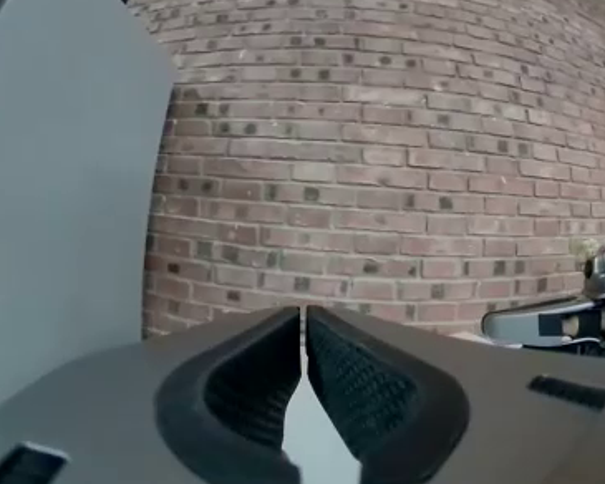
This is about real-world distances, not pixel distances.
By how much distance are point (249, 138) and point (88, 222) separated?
46.0 cm

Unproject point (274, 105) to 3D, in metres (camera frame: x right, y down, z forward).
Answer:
(-0.083, -0.394, 0.651)

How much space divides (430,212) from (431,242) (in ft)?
0.270

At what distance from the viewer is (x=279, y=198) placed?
0.671 metres

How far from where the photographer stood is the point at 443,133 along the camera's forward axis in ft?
2.047

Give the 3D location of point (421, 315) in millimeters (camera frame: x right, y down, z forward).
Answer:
(328, 214, 671)

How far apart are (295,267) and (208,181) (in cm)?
35.0

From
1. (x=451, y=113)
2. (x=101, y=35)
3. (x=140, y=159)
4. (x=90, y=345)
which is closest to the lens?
(x=101, y=35)

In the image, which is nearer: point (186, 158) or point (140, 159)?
point (140, 159)

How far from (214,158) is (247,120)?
0.490 ft

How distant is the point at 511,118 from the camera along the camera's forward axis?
23.67 inches

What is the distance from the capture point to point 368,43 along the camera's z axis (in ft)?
2.009

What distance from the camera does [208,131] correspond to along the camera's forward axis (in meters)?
0.670

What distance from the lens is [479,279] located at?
0.653 m

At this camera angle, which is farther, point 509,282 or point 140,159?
point 509,282

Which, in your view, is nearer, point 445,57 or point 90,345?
point 90,345

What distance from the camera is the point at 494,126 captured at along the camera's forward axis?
609 mm

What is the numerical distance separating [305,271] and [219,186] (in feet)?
1.108

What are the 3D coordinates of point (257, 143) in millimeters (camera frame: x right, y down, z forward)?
(-128, -276, 663)

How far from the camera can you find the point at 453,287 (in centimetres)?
66.0

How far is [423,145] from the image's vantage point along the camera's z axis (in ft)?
2.072

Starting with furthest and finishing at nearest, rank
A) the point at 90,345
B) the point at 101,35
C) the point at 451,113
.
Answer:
the point at 451,113 > the point at 90,345 > the point at 101,35

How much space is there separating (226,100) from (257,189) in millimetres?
302
